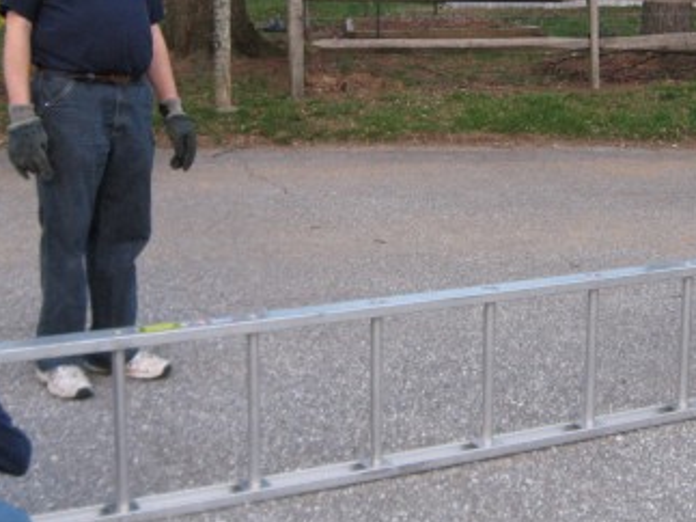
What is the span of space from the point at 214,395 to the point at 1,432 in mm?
1665

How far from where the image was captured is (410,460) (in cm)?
385

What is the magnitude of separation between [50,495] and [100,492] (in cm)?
15

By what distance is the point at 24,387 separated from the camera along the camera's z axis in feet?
15.4

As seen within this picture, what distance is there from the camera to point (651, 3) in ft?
42.7

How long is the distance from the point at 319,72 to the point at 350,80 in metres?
0.38

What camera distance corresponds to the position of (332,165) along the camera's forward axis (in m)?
8.96

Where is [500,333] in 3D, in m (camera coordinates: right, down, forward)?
(0.69, 0.32, 5.30)

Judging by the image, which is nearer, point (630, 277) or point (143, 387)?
point (630, 277)

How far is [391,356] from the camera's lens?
5.00 metres

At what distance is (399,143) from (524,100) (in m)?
1.85

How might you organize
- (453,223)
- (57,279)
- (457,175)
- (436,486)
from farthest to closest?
1. (457,175)
2. (453,223)
3. (57,279)
4. (436,486)

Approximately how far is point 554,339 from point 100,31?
91.7 inches

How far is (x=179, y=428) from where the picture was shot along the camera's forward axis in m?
4.30

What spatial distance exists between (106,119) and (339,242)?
8.67ft

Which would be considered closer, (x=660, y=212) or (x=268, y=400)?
(x=268, y=400)

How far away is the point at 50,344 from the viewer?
332 cm

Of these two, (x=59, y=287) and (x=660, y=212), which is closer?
(x=59, y=287)

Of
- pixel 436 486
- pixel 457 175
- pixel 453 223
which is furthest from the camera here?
pixel 457 175

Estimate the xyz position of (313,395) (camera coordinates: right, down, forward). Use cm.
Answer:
(-13, 51, 459)

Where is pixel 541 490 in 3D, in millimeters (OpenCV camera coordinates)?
(608, 715, 3733)

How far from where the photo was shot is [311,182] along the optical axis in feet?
27.6

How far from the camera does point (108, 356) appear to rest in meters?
4.77
